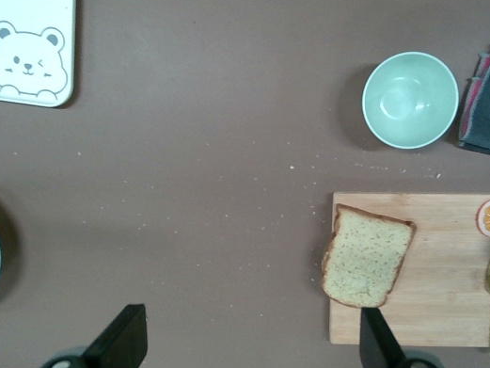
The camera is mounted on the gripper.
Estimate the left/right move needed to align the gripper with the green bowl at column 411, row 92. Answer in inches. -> Right: 7.5 in
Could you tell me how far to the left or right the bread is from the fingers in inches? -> Right: 5.2 in
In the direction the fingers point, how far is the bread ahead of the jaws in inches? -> 13.4 in
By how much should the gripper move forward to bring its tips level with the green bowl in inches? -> 13.4 in
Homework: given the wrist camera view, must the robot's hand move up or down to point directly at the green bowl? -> Up
